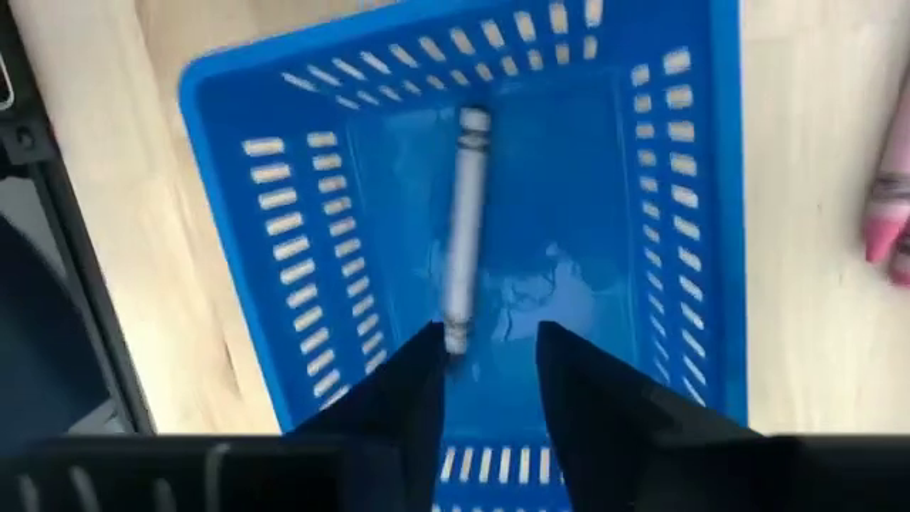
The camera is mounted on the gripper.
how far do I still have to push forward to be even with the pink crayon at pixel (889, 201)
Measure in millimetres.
22 mm
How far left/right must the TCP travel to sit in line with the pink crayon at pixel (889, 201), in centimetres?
10.4 cm right
